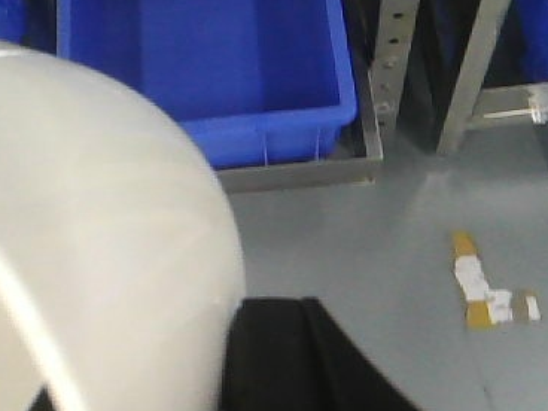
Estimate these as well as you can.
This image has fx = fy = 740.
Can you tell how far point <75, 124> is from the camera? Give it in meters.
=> 0.103
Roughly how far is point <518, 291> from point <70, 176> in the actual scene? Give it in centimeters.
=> 106.3
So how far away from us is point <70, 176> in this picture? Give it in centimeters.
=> 9.3
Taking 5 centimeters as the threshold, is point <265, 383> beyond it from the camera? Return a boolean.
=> true
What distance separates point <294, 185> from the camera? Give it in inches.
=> 46.8
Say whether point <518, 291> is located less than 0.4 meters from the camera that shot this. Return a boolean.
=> false
